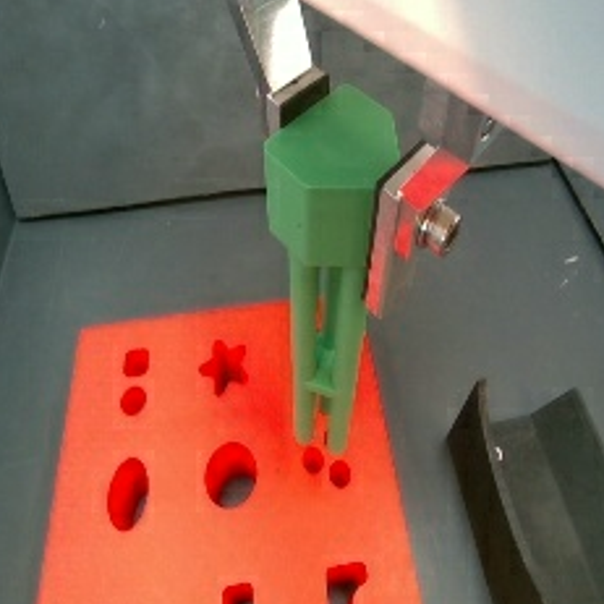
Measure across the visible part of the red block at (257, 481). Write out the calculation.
Real span: about 23.0 cm
Edges: (58, 481), (396, 481)
Span in pixels = 396 - 58 = 338 px
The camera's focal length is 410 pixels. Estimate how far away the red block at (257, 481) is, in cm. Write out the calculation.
Depth = focal length * real span / span in pixels = 410 * 23.0 / 338 = 27.9 cm
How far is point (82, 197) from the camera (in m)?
0.446
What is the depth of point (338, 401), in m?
0.188
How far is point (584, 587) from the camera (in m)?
0.296
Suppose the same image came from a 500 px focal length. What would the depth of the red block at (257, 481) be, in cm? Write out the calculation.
Depth = focal length * real span / span in pixels = 500 * 23.0 / 338 = 34.0 cm
